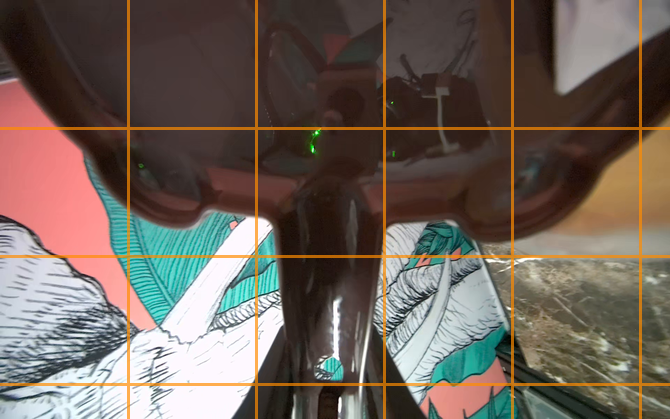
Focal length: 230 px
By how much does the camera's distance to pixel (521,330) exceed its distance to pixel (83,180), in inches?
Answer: 3.0 inches
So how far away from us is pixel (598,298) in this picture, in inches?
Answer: 11.3 inches
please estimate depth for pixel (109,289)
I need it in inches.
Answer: 12.7 inches
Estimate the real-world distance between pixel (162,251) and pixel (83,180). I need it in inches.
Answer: 5.5 inches
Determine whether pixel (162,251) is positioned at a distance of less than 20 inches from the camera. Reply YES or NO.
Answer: YES
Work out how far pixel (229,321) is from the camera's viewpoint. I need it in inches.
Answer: 14.1 inches
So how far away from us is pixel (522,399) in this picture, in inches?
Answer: 18.1 inches
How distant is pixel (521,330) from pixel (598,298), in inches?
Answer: 6.1 inches
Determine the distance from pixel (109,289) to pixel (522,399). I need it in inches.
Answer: 29.1 inches
